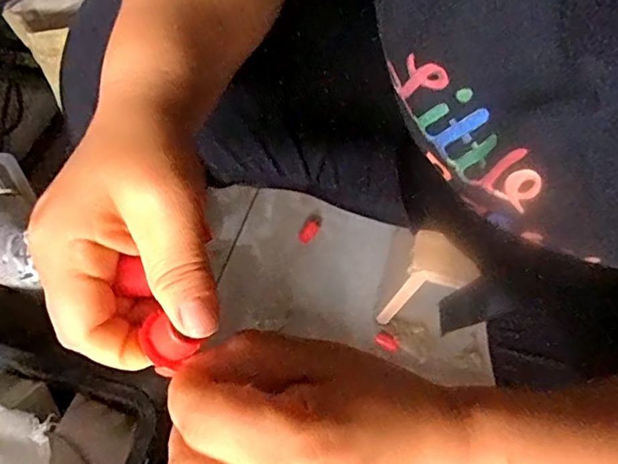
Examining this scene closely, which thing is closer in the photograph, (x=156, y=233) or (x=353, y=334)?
(x=156, y=233)

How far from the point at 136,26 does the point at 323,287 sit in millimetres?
629

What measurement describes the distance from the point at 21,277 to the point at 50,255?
1.518 feet

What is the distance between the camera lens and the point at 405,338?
0.778m

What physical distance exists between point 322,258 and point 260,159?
44.7 centimetres

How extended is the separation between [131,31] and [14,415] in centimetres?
23.7

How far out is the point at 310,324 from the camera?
2.655 ft

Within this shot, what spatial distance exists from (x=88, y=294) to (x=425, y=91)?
19.1 centimetres

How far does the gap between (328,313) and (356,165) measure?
42.9cm

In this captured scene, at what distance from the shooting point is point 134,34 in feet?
0.789

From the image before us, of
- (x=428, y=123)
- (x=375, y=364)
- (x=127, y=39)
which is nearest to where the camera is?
(x=375, y=364)

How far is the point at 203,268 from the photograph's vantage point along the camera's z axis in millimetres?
204

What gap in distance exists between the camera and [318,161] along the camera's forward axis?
421 millimetres

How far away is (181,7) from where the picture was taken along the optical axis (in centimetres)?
25.3

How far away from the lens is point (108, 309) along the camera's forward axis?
0.198 m

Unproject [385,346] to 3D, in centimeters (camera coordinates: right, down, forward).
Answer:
(11.1, 16.7, 76.4)

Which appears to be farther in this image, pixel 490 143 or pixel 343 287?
pixel 343 287

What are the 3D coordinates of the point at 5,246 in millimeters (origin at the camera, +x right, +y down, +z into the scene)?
(-336, 16, 581)

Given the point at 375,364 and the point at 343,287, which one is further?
the point at 343,287

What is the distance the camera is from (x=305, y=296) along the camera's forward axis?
0.829 m

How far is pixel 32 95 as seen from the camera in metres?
1.050

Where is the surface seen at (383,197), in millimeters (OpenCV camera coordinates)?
(63, -29, 446)

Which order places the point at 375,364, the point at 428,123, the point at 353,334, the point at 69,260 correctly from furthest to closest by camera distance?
1. the point at 353,334
2. the point at 428,123
3. the point at 375,364
4. the point at 69,260
